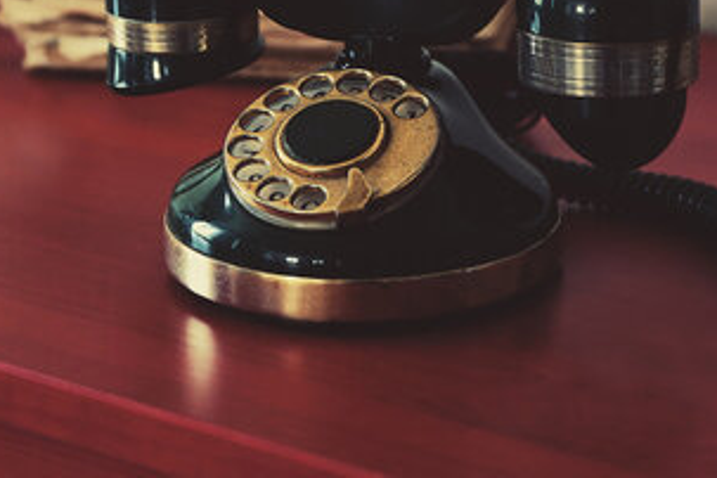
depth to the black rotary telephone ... 886 mm
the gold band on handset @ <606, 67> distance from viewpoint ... 859 mm
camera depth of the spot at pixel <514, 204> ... 877 mm
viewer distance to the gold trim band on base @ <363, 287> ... 843 mm
